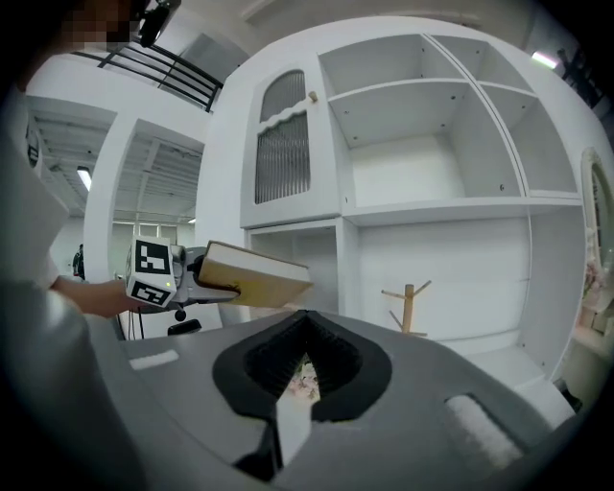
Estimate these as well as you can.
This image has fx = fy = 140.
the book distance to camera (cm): 23.1
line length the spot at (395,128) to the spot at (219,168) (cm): 113.4
